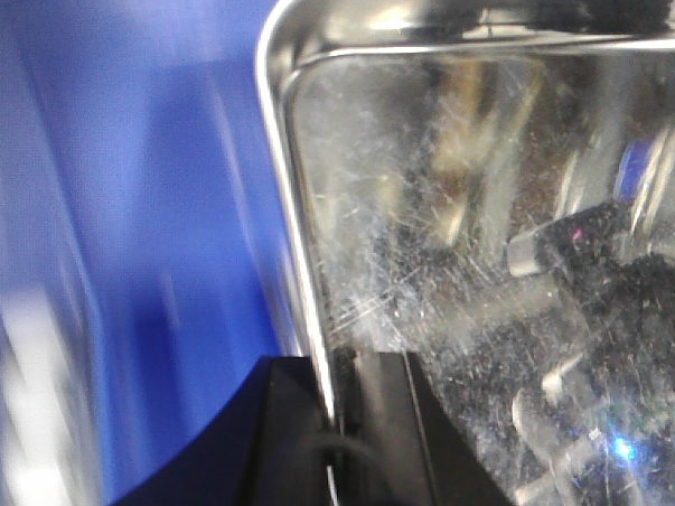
Prompt: does the camera sit more than 300 millimetres from the silver tray @ (463, 243)
Yes or no?
Response: no

Prompt: Can you estimate how far pixel (396, 68) is from the silver tray @ (463, 243), in mm? No need to be exact. Digits only.
Response: 62

Prompt: Between pixel (242, 486) and pixel (373, 212), which is nearer the lens?
Response: pixel (242, 486)

Prompt: How far does the camera sit from pixel (462, 81), in mm? No need to be exact. Digits only.
Response: 191

Prompt: In this picture, how far from the camera is pixel (396, 68), in mm? No need to be exact. Digits only.
Response: 184

Prompt: How far is pixel (523, 178) from where the picture was taken, in mm? No need to be exact. Digits only.
Response: 195

Prompt: Would you say pixel (648, 331) sits under 84 millimetres away from the camera? Yes or no?
Response: no

